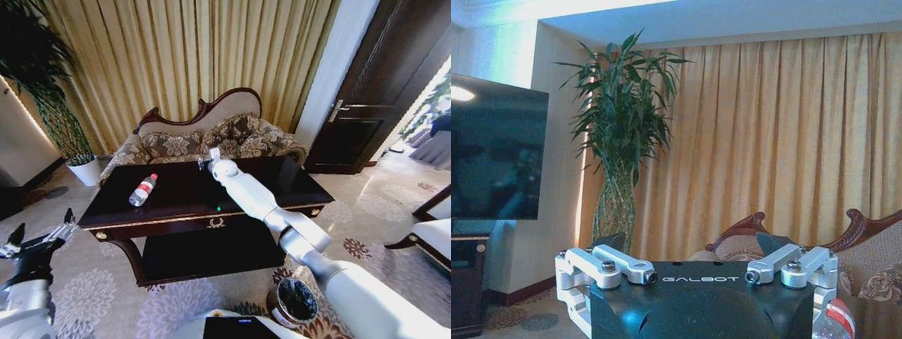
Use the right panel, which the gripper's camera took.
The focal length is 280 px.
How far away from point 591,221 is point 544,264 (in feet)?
1.885

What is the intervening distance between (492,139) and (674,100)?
1540mm

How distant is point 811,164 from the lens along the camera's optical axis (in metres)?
2.265

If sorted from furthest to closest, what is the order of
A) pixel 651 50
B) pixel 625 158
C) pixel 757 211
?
pixel 651 50
pixel 757 211
pixel 625 158

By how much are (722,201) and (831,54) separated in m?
1.523

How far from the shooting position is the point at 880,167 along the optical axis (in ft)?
6.981

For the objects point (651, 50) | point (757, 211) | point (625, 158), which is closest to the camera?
point (625, 158)

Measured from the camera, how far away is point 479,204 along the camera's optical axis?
1.832 meters

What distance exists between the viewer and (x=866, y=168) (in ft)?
6.988

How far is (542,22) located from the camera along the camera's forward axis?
2.261 meters

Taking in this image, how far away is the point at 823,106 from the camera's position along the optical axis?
7.442ft

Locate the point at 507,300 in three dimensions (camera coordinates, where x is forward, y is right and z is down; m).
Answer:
(2.158, -1.342, 1.001)

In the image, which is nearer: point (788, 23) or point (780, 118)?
point (788, 23)

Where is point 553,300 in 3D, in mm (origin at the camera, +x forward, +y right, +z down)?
(2226, -1006, 1031)

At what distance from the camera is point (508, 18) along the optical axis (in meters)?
2.316

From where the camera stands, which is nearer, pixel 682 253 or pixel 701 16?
pixel 701 16

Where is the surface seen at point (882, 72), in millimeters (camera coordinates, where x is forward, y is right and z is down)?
(2172, 1610, -792)

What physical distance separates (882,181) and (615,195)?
2.032m

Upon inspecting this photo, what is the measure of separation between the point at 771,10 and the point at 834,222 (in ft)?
5.392

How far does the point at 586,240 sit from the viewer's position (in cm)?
279.5

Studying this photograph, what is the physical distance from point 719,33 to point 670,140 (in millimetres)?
1001

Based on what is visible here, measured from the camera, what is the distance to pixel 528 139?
200.0cm

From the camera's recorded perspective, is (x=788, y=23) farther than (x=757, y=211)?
No
